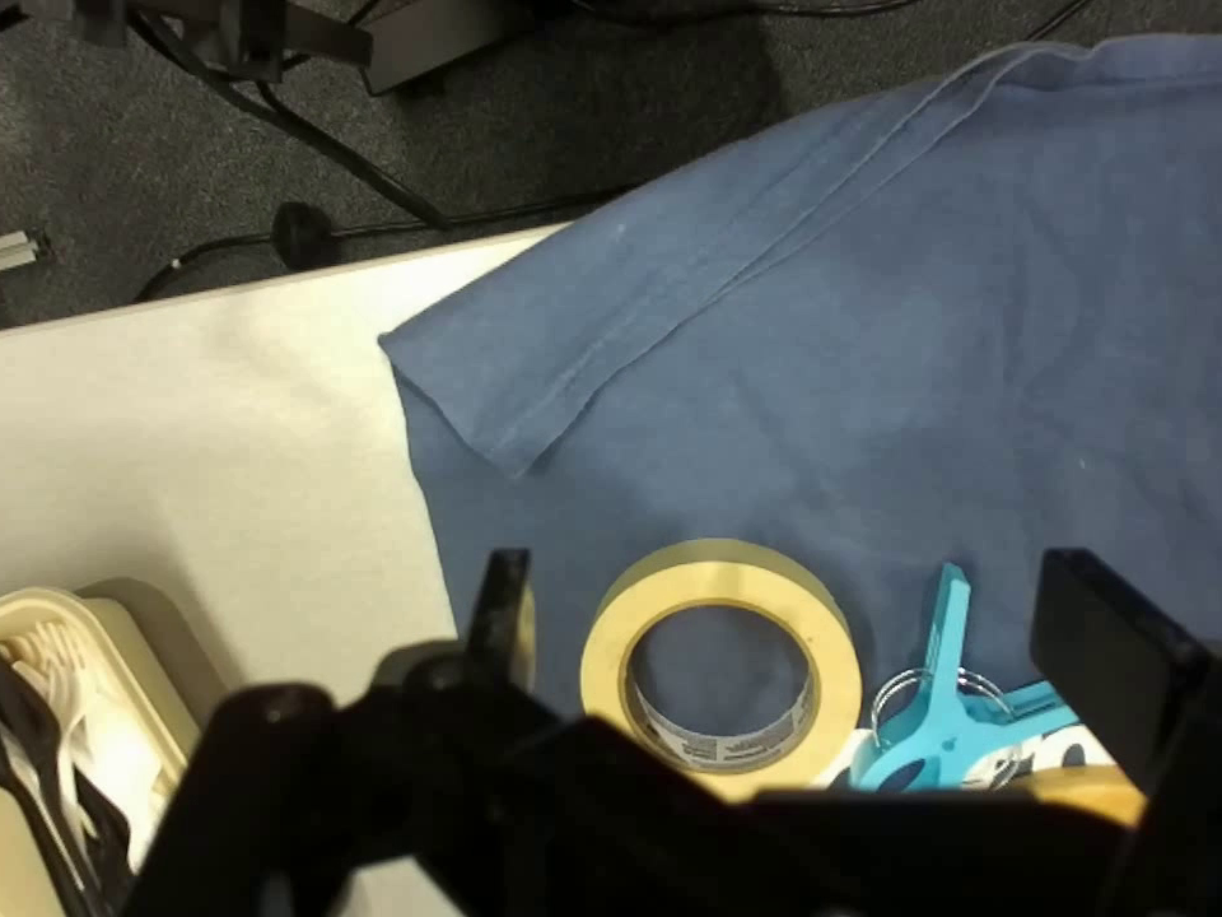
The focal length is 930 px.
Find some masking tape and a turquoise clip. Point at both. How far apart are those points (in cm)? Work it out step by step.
Masking tape: at (712, 571), depth ~ 36.5 cm
Turquoise clip: at (955, 727), depth ~ 36.9 cm
Offset in the image plane ~ 11.5 cm
Depth offset = 36.9 - 36.5 = 0.4 cm
Straight-line distance = sqrt(offset in the image plane**2 + depth offset**2) = sqrt(11.5**2 + 0.4**2) = 11.5 cm
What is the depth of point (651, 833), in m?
0.083
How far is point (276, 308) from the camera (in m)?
0.373
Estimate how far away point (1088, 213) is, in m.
0.330
